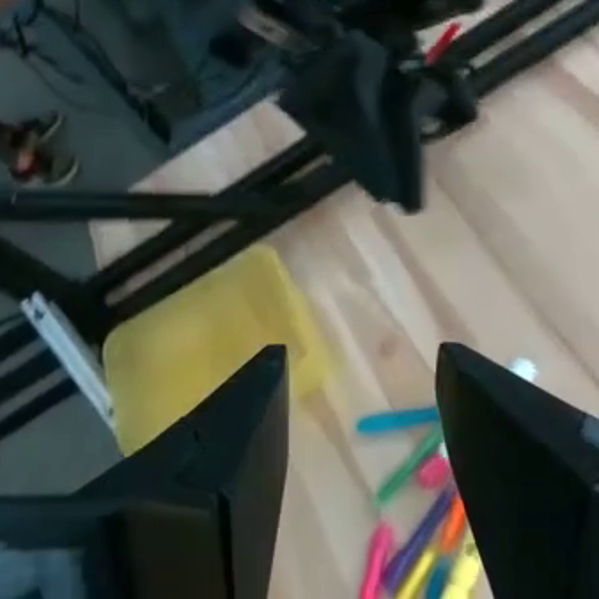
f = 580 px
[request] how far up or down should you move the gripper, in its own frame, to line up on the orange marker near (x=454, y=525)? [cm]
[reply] 25.2cm down
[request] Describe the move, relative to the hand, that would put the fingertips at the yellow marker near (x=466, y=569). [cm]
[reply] 8.9cm right, then 26.6cm down, then 19.9cm forward
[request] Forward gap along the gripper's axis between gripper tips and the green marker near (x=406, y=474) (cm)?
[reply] 26.0cm
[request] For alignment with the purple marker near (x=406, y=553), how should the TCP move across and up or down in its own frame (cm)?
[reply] 5.1cm right, then 27.3cm down
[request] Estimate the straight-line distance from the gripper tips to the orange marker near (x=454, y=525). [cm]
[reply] 34.8cm
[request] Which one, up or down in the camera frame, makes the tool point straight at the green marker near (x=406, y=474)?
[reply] down
